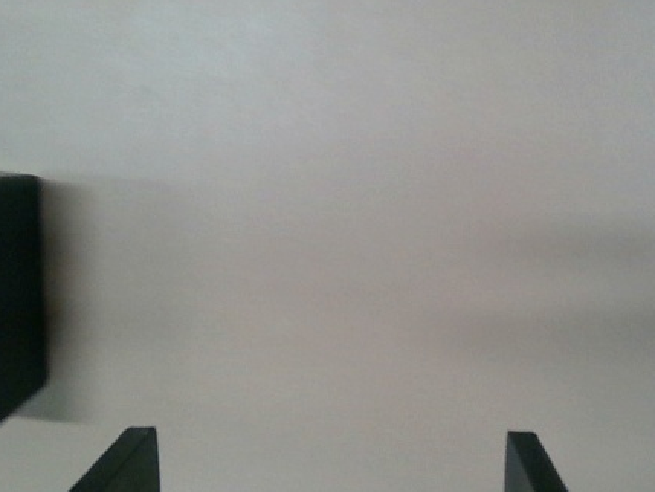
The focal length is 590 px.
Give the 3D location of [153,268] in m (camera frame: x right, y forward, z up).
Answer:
(-0.169, 0.595, -0.021)

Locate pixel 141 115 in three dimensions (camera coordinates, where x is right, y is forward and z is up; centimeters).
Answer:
(-17.3, 56.6, 12.3)

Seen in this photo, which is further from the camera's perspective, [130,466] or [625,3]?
[625,3]

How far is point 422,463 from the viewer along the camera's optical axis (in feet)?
1.903

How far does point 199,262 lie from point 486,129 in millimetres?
298

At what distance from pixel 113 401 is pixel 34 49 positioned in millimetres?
356

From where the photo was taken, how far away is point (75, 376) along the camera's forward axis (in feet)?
2.097

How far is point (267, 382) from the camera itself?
0.596 metres

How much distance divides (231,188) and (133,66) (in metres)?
0.144

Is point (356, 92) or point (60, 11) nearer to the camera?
point (356, 92)

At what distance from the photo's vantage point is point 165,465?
0.639 m

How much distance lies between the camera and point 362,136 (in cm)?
52.7

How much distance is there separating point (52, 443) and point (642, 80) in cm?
68.6

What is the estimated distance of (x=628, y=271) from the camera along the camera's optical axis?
1.648 ft

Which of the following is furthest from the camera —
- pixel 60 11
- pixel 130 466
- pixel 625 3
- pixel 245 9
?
pixel 60 11

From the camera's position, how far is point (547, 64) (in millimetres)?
482

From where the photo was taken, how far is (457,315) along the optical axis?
543 millimetres

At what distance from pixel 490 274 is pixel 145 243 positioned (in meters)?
0.332

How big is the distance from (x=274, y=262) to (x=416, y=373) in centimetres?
17.2

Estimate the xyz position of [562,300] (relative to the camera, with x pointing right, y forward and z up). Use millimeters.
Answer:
(213, 519, -49)

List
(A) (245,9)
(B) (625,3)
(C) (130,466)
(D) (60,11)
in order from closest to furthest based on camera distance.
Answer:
(C) (130,466), (B) (625,3), (A) (245,9), (D) (60,11)

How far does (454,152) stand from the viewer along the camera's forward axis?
513 millimetres

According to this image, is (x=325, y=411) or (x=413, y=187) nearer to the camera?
(x=413, y=187)
